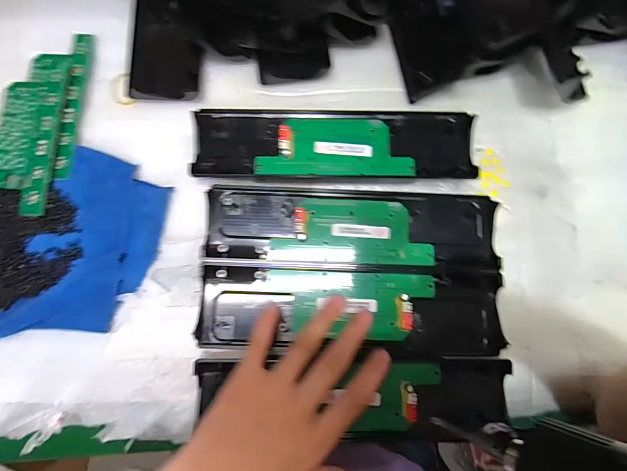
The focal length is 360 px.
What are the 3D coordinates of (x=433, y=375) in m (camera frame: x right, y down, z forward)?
(0.097, 0.113, 0.291)

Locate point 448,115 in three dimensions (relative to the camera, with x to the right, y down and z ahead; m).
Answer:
(0.125, -0.110, 0.333)

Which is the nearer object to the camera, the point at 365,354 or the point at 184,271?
the point at 365,354

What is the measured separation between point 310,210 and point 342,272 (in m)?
0.060

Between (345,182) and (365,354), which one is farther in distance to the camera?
(345,182)

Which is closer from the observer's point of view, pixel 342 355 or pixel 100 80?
pixel 342 355

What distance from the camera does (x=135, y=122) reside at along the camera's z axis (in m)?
0.326

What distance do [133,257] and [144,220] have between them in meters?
0.033

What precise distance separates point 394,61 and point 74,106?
0.980 feet

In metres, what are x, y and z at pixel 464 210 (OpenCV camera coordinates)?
(0.135, -0.023, 0.323)

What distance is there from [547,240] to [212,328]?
0.992ft

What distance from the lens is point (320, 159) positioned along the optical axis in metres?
0.320

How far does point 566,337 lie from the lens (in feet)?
1.016

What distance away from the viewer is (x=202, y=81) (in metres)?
0.323

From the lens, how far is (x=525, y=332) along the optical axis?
31.0 centimetres

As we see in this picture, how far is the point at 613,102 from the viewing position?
13.37 inches

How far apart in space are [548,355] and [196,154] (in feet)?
1.152

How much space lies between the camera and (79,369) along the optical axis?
0.292 metres

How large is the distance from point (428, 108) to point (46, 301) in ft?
1.213

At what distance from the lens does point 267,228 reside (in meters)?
0.314

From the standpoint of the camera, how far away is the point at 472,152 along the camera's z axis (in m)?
0.328
